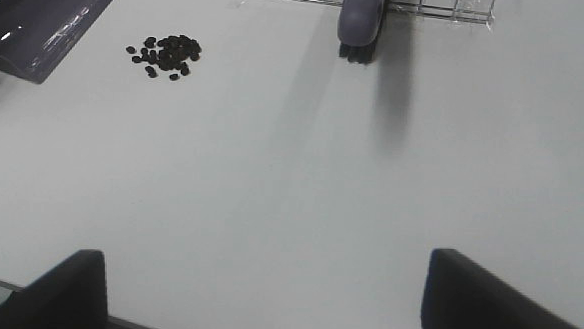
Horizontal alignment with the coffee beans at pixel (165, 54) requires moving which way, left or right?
left

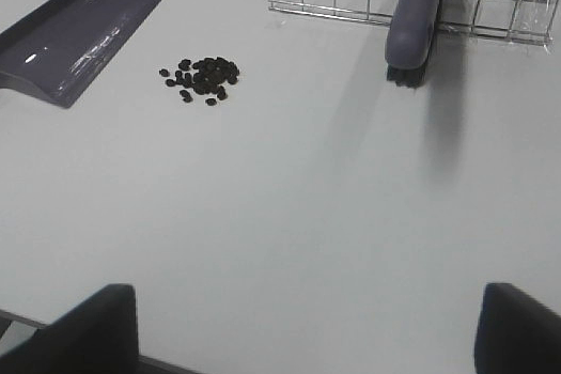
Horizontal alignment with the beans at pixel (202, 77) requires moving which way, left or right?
left

